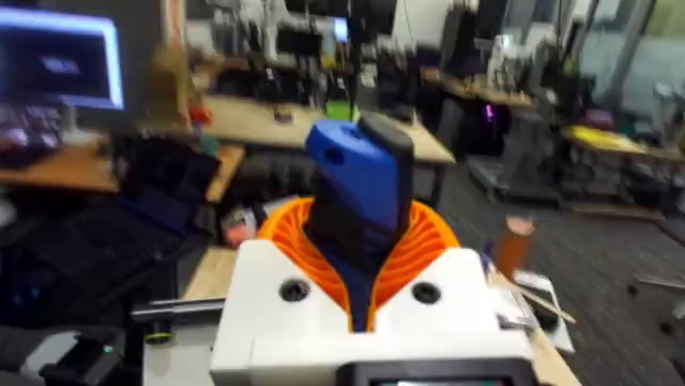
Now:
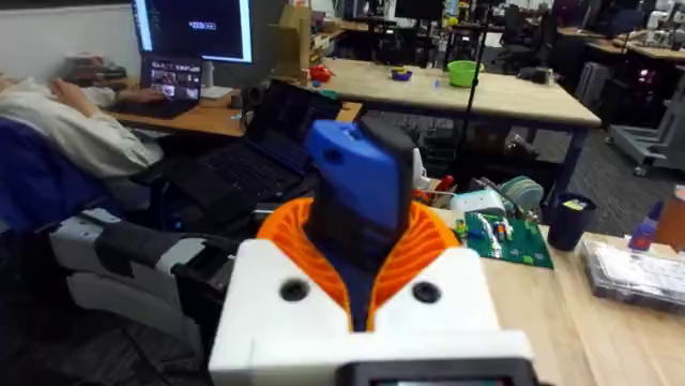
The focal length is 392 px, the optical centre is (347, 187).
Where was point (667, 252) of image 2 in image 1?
[502, 281]
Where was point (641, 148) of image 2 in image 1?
[491, 180]
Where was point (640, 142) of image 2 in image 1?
[490, 174]
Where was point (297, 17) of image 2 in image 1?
[173, 61]
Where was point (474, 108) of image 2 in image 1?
hidden
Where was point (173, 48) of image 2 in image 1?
[25, 91]
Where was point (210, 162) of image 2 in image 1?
[76, 225]
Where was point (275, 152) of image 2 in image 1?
[153, 210]
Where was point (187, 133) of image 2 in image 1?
[47, 188]
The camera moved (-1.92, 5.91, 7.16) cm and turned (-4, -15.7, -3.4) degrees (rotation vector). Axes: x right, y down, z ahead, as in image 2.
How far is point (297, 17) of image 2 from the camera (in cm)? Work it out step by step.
Match in image 1: (173, 61)
Lens distortion: small
Without the rotation = (173, 61) rotated by (4, 15.7, 3.4) degrees = (296, 34)
Disparity in y = 34 − 17 = 17 px
Pixels from centre = 34 − 187 = -153 px
Depth = (focal length × move down − pixels from centre × move ahead) ÷ disparity = (392 × 5.91 − (-153) × 7.16) ÷ 17 = (2316.72 − (-1095.48)) ÷ 17 = 3412.2 ÷ 17 = 200.7 cm
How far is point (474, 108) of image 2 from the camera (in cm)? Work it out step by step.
Match in image 1: hidden, so can't triangulate
Depth ≈ 200.3 cm
